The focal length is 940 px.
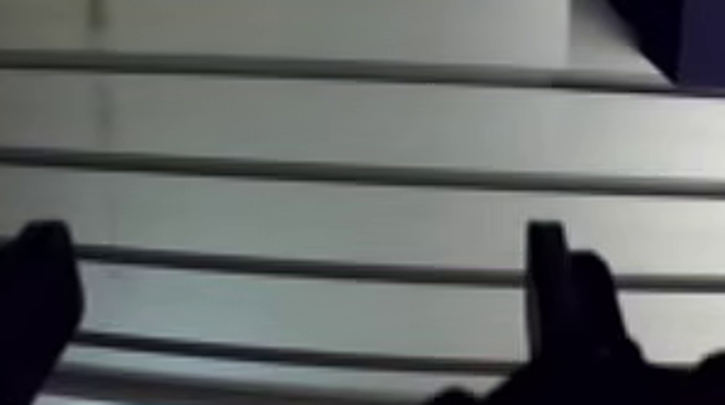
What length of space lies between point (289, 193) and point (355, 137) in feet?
0.142

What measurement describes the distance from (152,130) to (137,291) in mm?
88

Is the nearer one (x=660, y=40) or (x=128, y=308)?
(x=660, y=40)

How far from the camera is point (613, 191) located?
44.2 cm

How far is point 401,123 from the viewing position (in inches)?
17.27

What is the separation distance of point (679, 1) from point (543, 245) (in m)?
0.225

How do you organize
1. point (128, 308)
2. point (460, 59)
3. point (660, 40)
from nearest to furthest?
point (660, 40) < point (460, 59) < point (128, 308)

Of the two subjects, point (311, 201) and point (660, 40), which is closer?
point (660, 40)

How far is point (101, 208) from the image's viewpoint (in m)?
0.469

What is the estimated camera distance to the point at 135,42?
439 mm

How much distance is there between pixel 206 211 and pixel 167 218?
0.021 m

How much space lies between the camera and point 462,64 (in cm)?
42.7

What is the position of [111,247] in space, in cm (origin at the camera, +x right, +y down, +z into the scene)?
(-13.2, 2.5, 48.1)

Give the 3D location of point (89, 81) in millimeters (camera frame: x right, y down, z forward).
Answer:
(-136, -58, 449)

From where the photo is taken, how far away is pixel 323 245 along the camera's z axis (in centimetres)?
46.2

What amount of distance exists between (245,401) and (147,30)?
0.198 meters

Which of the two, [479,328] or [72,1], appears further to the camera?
[479,328]

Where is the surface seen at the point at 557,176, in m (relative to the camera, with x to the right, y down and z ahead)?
(0.093, -0.012, 0.443)

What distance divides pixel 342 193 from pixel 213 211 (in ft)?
0.217

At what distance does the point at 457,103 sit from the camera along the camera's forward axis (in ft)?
1.420

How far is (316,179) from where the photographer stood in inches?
17.92

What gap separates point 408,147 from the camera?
1.450 ft

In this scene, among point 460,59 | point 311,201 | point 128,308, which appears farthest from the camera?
point 128,308
